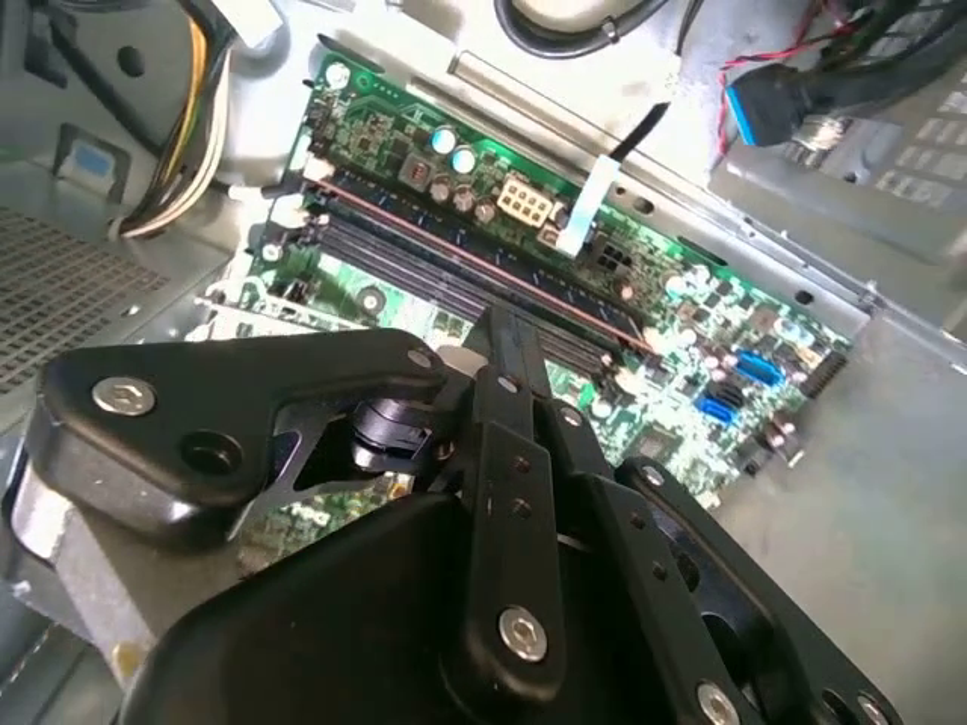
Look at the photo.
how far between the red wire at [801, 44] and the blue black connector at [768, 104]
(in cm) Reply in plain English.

The distance from the red wire at [801, 44] to the blue black connector at [768, 104] is 1.9 cm.

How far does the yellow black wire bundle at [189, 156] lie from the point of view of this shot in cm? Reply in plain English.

Along the camera's viewing axis, the yellow black wire bundle at [189, 156] is 22.5 cm out.

